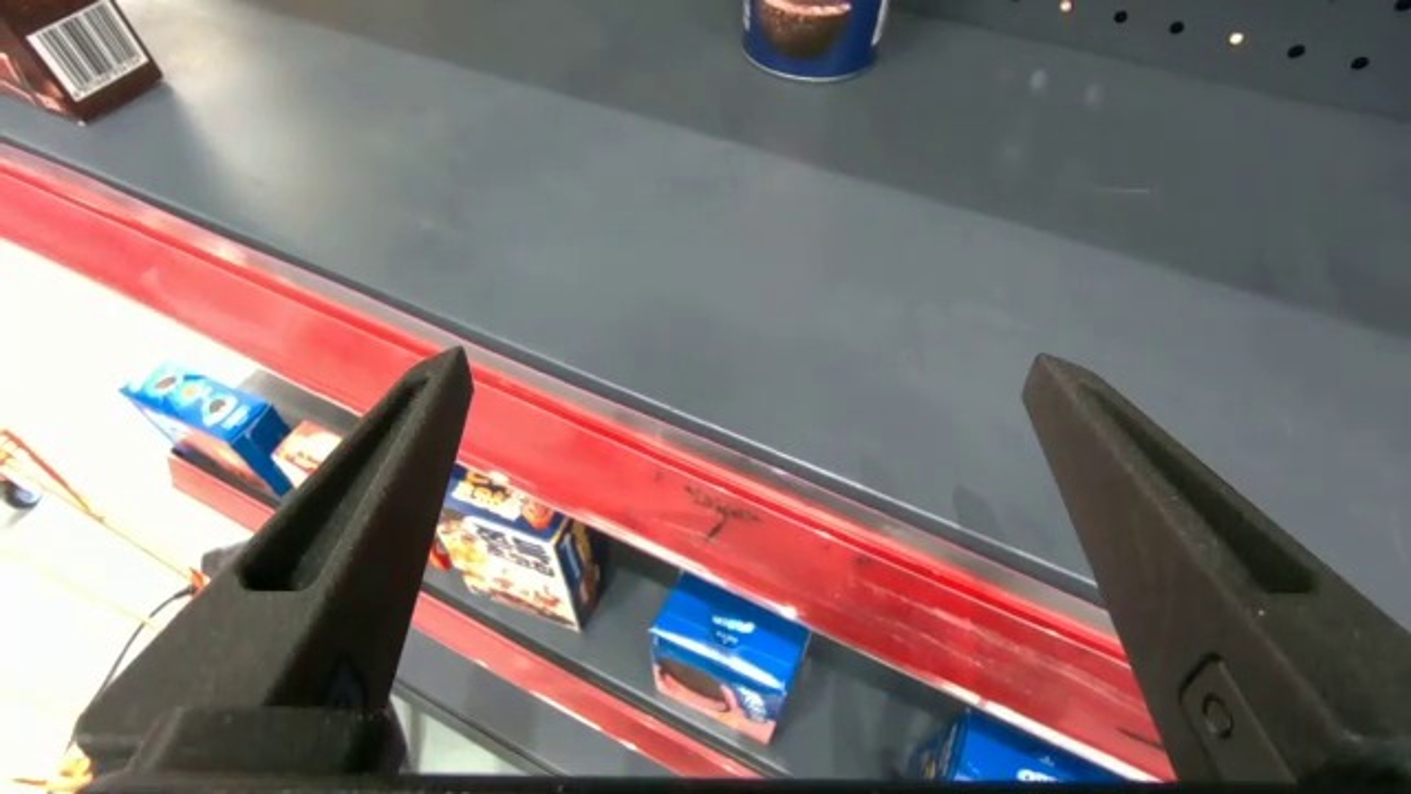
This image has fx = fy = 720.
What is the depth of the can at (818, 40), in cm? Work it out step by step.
True size ≈ 6.7 cm
Edges: (744, 40), (878, 40)
Size in pixels = 878 − 744 = 134 px
Depth = focal length × true size ÷ size in pixels = 720 × 6.7 ÷ 134 = 36.0 cm
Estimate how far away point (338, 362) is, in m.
0.28
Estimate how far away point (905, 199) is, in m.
0.30
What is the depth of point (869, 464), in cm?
22.9
